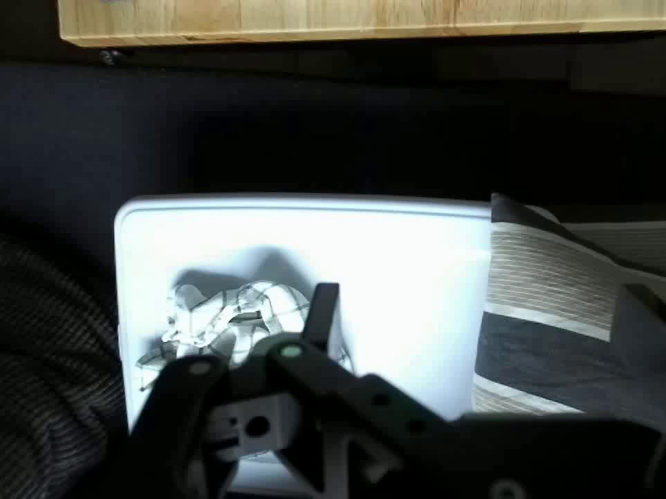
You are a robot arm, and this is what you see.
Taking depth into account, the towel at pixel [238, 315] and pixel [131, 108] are 37 cm apart.
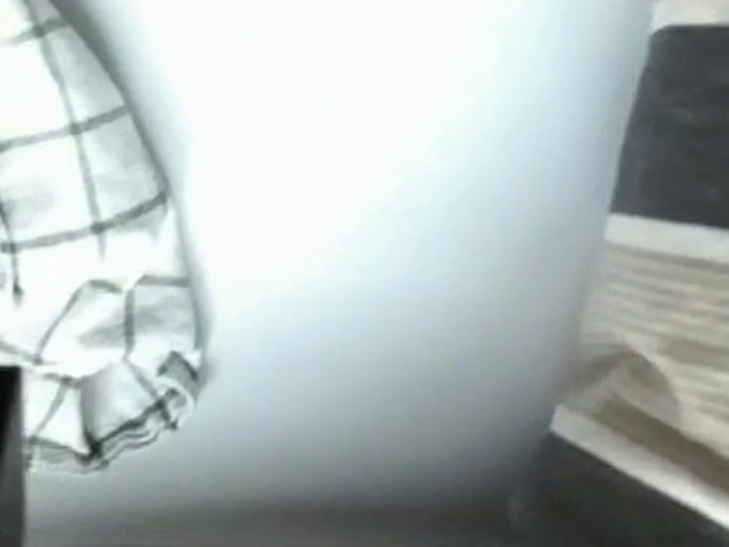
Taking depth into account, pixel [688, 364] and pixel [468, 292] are 13 cm apart.
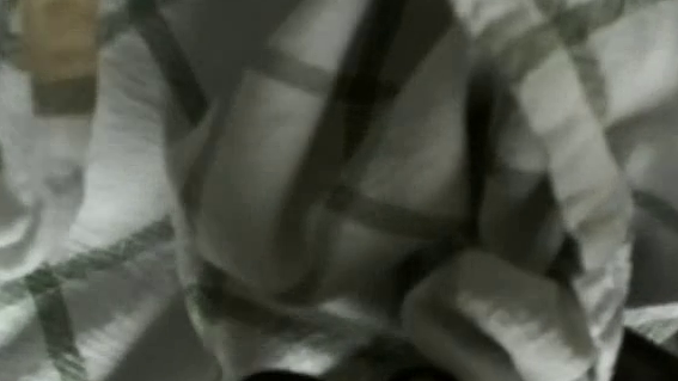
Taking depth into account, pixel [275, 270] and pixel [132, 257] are 3 cm apart.
